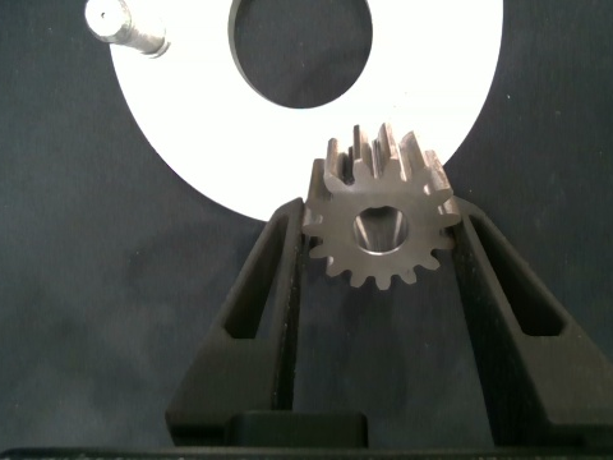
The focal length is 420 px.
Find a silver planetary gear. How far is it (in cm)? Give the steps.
Pixel: (379, 203)
Opposite edges: (308, 193), (457, 222)
Apparent span = sqrt((457 - 308)^2 + (222 - 193)^2) = 152 px
Actual span: about 3.9 cm
Distance = focal length * actual span / apparent span = 420 * 3.9 / 152 = 10.8 cm
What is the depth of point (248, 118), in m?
0.151
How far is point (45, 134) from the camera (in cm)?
16.9
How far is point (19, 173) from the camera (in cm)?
17.5
